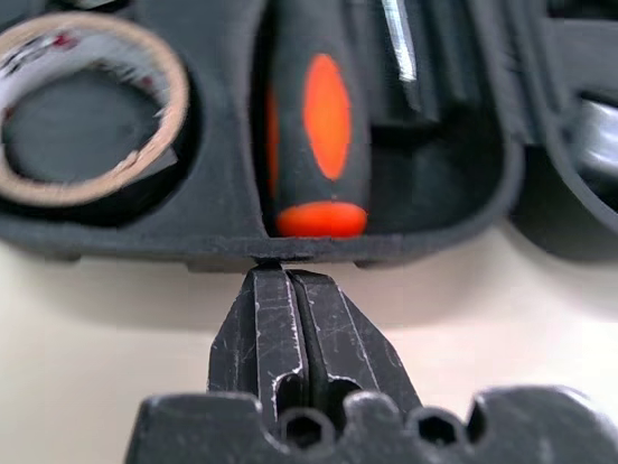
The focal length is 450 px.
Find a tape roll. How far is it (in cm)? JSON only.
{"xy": [68, 105], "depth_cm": 11.5}
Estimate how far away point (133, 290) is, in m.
0.116
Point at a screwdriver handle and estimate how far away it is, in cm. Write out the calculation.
Location: (309, 135)
Edges: (268, 119), (368, 119)
Span in the image = 368 - 268 = 100 px
True span: about 2.6 cm
Distance = focal length * true span / span in the image = 450 * 2.6 / 100 = 11.7 cm
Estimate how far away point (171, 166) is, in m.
0.106
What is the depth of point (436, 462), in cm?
4.6
